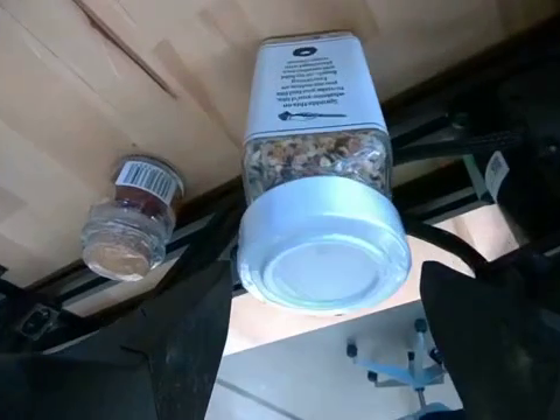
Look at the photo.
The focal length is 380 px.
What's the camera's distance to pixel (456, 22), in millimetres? Around 153 mm.
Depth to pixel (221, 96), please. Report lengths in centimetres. Around 18.0 cm.
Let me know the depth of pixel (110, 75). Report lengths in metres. Around 0.174 m.
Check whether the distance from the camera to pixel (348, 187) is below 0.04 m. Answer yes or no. No.
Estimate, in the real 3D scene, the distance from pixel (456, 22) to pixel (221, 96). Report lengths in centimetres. Around 10.7 cm.
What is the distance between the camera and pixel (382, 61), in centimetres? Around 16.5 cm.
